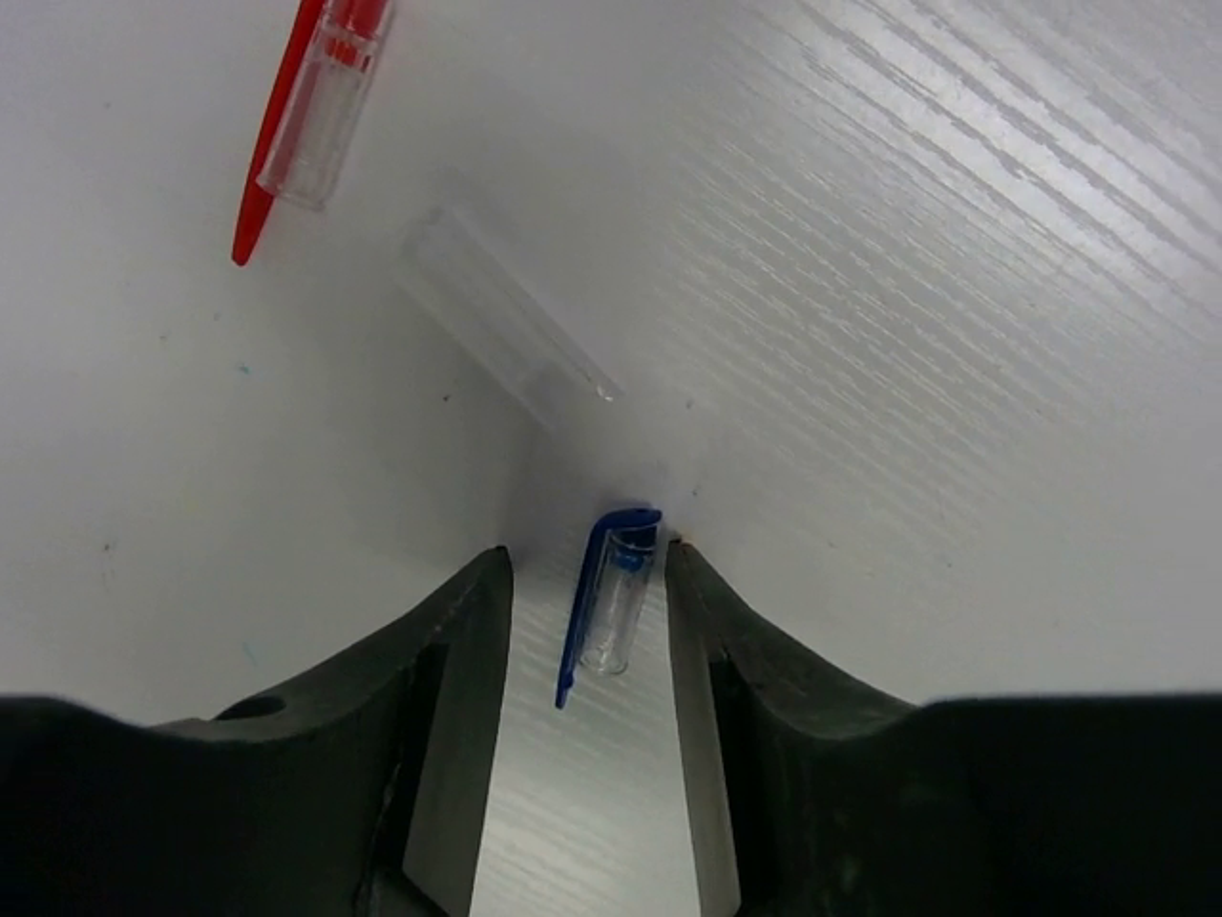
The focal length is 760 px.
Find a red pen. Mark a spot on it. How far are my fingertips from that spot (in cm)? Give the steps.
Where the fingertips would meet: pixel (588, 561), depth ≈ 14.9 cm
Red pen: pixel (337, 37), depth ≈ 11.6 cm
Ahead = object depth − fingertip depth = 11.6 − 14.9 = -3.3 cm
Right of the fingertips ≈ -3.8 cm
Down from the fingertips ≈ -8.6 cm
Distance = √(ahead² + right² + down²) = √((-3.3)² + (-3.8)² + (-8.6)²) = 10.0 cm
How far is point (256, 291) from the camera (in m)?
0.135
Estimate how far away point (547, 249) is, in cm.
12.9
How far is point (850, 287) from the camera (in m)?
0.129
